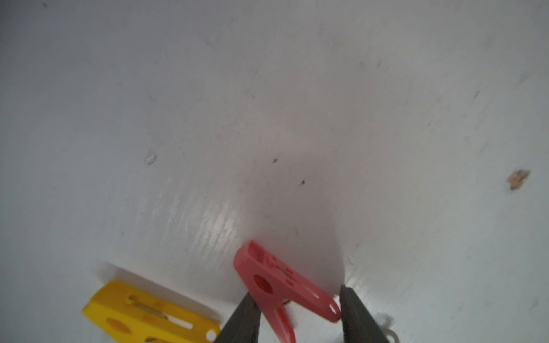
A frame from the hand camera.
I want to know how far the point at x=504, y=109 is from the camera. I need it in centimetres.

7.9 centimetres

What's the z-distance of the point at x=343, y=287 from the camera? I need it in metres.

0.088 metres

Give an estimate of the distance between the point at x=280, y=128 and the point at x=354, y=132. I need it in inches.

1.2 inches

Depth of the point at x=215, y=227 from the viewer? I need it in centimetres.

8.4 centimetres

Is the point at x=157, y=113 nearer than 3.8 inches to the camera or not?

Yes

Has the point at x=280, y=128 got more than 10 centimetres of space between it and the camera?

No

